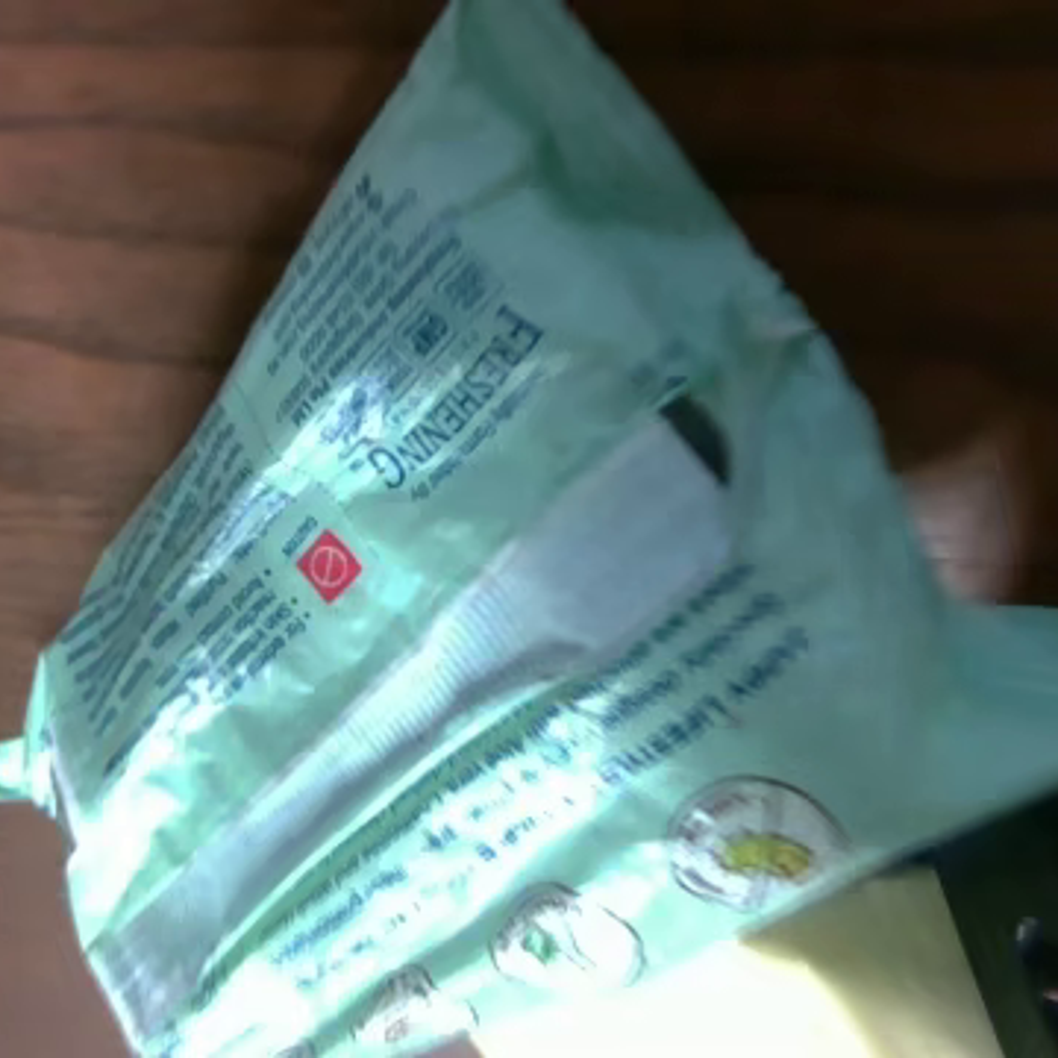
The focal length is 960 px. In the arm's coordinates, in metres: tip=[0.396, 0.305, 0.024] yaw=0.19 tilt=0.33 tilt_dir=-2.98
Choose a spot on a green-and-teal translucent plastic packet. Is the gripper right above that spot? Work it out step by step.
Green-and-teal translucent plastic packet: at (521, 680)
Spot straight below the gripper: (421, 874)
Gap right in the image ≈ 0.010 m
Gap up in the image ≈ 0.028 m
Image right, in the arm's axes = (cos(yaw), sin(yaw)) = (cos(0.19), sin(0.19)) = (0.982, 0.189)
Image up, in the arm's axes = (-sin(yaw), cos(yaw)) = (-0.189, 0.982)
Move = gap right × image right + gap up × image up = 0.010 × (0.982, 0.189) + 0.028 × (-0.189, 0.982) = (0.005, 0.029) m
Goal = tip + move = (0.396, 0.305) + (0.005, 0.029) = (0.401, 0.334) m
Length of the move = √(0.005² + 0.029²) = 0.029 m
Lined up (within 0.02 m)? 0.029 ≥ 0.02, so no
